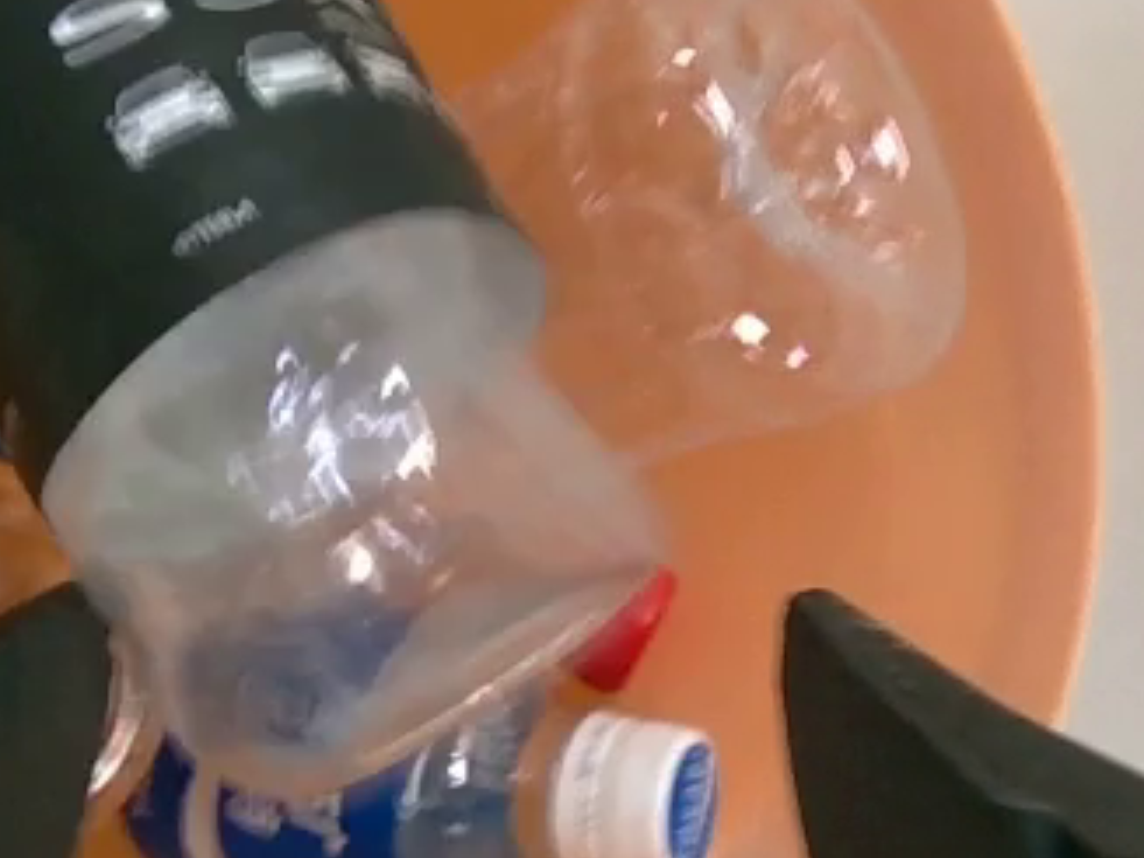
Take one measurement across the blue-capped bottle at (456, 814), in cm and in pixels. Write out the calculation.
Real size ≈ 9.9 cm
Edge pixels: (144, 854), (713, 782)
Size in the image = √((713 - 144)² + (854 - 782)²) = 574 px
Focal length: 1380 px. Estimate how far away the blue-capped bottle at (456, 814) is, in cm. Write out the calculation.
Distance = focal length · real size / size in the image = 1380 · 9.9 / 574 = 23.8 cm
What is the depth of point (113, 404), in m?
0.12
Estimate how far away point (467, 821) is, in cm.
23.7
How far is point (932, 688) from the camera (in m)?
0.11
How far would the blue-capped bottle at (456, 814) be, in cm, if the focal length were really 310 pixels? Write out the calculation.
Distance = focal length · real size / size in the image = 310 · 9.9 / 574 = 5.3 cm
